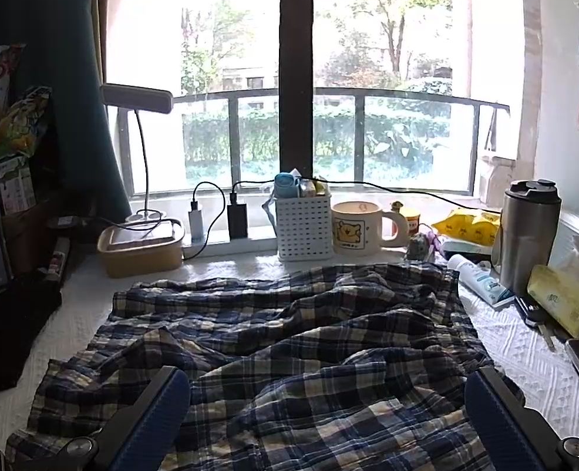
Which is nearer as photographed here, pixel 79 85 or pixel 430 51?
pixel 79 85

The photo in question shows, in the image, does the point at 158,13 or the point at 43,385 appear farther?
the point at 158,13

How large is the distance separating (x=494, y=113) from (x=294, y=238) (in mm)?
2047

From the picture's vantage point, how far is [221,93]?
207.8cm

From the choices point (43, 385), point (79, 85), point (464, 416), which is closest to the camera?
point (464, 416)

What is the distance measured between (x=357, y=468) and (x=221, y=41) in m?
2.256

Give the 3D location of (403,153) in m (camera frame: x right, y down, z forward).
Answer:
(0.694, -0.521, 2.141)

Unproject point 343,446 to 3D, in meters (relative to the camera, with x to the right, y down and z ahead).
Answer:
(0.037, 0.155, 0.232)

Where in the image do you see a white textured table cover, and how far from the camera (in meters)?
(525, 369), 0.309 meters

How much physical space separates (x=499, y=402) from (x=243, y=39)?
2.272 m

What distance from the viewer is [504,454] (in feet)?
0.224

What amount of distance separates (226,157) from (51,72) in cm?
167.7

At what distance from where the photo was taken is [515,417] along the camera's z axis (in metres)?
0.070

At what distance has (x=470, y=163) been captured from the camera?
212.0cm

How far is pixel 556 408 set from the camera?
0.807ft

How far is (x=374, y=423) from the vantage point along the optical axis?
25.4 cm

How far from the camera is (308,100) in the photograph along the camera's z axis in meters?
0.690

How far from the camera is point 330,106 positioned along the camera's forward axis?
2.069 metres
